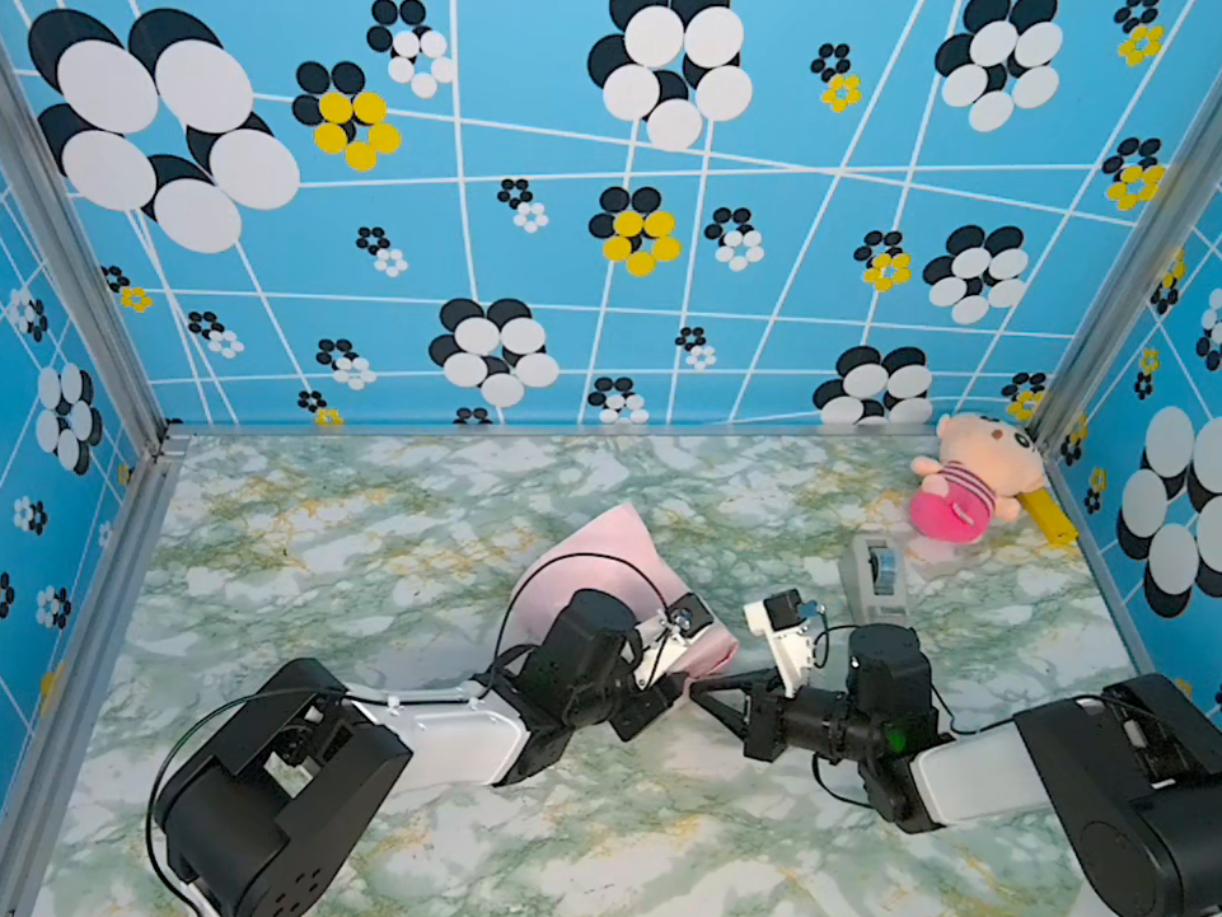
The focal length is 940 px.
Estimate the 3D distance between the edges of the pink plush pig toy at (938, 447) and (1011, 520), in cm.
11.6
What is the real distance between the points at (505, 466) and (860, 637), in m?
0.535
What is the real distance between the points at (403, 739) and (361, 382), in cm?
76.2
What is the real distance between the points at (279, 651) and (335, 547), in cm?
14.9
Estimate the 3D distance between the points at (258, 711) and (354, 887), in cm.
40.7
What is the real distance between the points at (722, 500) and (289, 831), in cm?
78.1
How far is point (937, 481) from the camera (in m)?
1.078
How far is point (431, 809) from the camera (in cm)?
91.2
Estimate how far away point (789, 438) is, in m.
1.222
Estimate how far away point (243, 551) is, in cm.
111.1
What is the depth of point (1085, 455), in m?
1.197
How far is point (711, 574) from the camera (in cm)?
109.1
